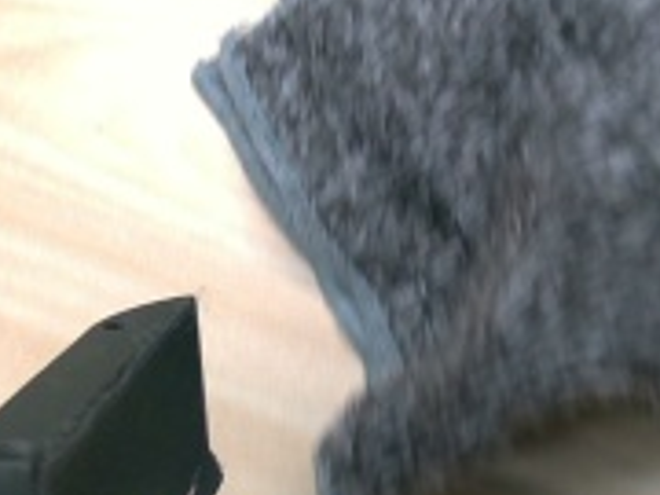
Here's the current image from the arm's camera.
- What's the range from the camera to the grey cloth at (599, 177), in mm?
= 145
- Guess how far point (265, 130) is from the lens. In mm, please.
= 196
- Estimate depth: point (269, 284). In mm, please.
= 187
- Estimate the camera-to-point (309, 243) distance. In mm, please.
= 184
